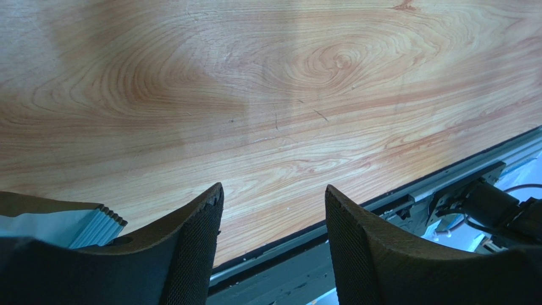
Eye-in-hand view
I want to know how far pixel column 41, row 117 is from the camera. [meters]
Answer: ~0.122 m.
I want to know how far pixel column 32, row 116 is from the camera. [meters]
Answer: ~0.120 m.
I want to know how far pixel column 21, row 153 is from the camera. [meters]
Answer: ~0.125 m.
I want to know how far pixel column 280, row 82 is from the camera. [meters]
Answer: ~0.175 m.
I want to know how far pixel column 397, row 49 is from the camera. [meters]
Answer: ~0.214 m.
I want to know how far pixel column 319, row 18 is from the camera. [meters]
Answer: ~0.166 m.
